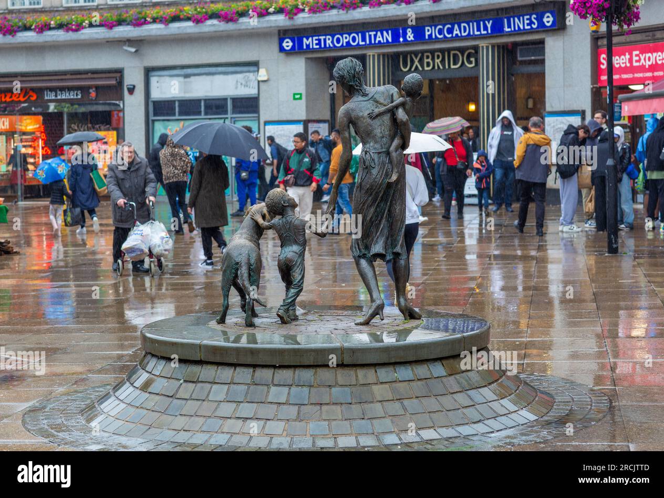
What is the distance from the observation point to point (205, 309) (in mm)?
10275

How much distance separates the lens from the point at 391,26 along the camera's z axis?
25357 millimetres

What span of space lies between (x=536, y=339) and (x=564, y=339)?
0.23m

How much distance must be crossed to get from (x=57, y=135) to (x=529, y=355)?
24967mm

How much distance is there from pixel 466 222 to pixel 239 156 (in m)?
8.00

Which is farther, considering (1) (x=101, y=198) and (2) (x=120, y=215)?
(1) (x=101, y=198)

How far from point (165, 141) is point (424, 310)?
39.9 ft

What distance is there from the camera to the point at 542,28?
23322mm

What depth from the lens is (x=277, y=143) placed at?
24.2 metres

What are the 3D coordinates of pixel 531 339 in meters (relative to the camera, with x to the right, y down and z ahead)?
(1.67, 0.76, 8.31)

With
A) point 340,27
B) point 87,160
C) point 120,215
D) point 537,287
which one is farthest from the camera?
point 340,27

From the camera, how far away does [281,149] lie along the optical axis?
914 inches

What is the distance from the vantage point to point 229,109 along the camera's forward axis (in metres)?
27.8

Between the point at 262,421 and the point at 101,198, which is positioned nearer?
the point at 262,421

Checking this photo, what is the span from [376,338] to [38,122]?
2643 cm

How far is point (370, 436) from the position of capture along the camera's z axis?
5515 mm

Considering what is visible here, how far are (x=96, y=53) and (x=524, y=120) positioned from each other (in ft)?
41.0

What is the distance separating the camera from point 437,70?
2628cm

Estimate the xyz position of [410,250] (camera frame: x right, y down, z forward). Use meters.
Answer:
(0.81, 0.02, 10.16)

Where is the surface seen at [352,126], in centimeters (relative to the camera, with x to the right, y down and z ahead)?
(15, -90, 726)

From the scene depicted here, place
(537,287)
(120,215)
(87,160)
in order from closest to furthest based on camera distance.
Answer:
(537,287) → (120,215) → (87,160)

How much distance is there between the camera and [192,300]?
1092 cm
